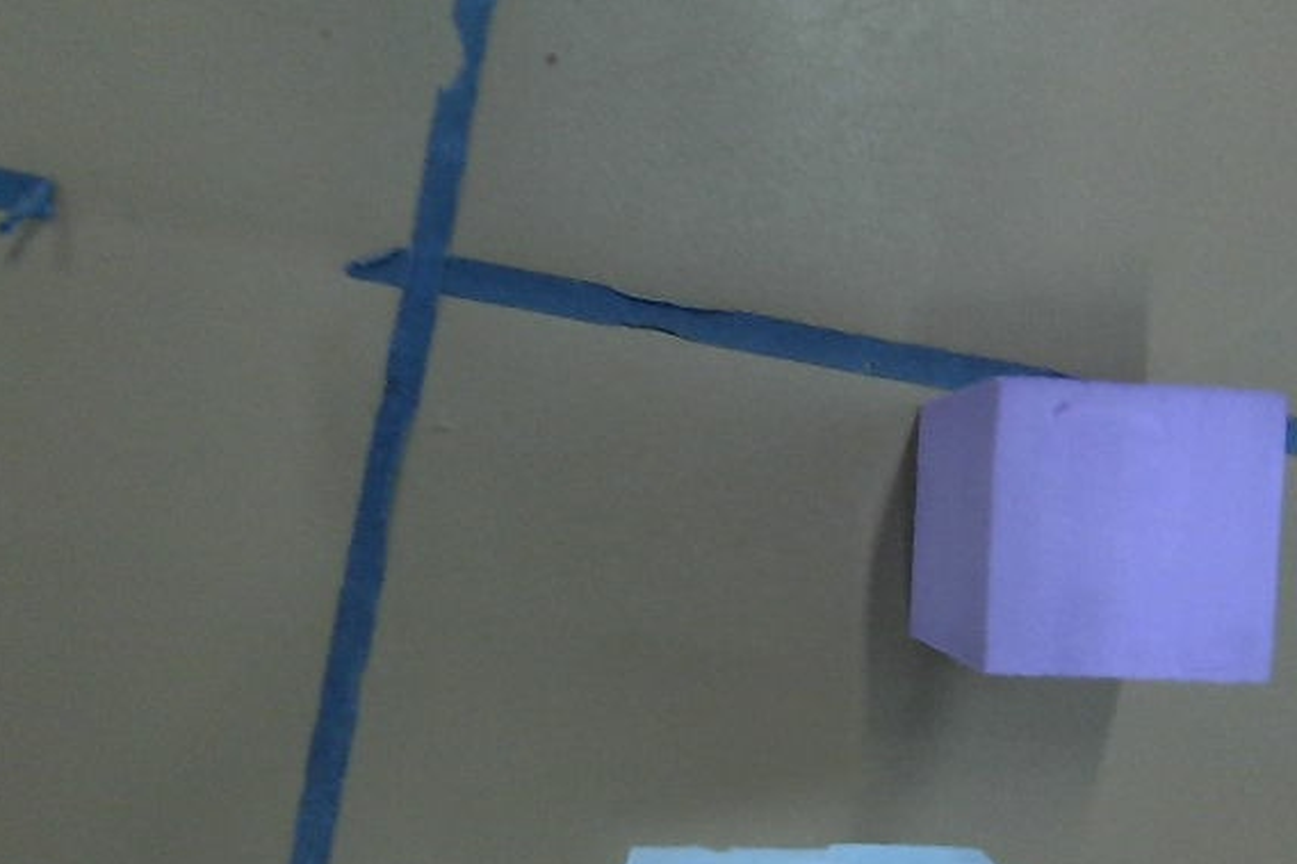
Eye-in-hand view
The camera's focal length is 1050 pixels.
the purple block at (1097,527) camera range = 21.1 cm.
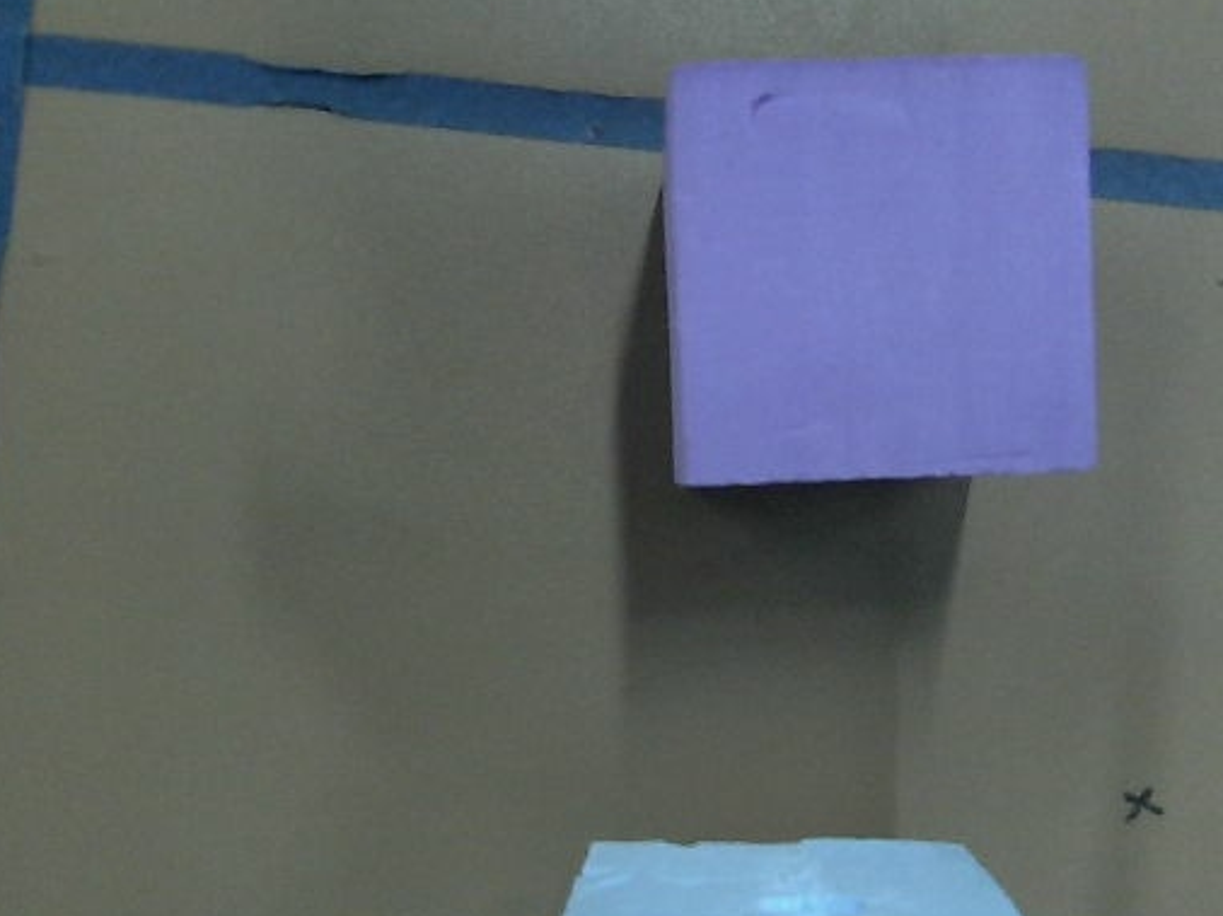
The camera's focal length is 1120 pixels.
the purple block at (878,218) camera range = 15.9 cm.
